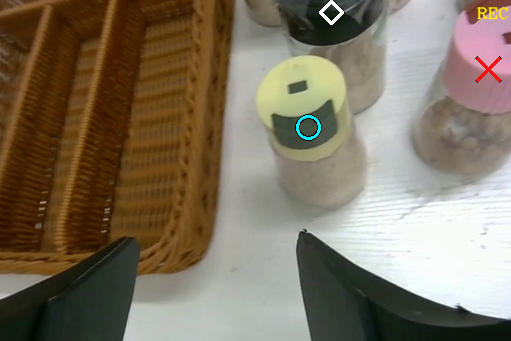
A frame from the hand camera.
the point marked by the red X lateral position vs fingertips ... Right: 11.9 centimeters
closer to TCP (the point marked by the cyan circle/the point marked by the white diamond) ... The point marked by the cyan circle
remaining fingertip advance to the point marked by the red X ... 6.3 centimeters
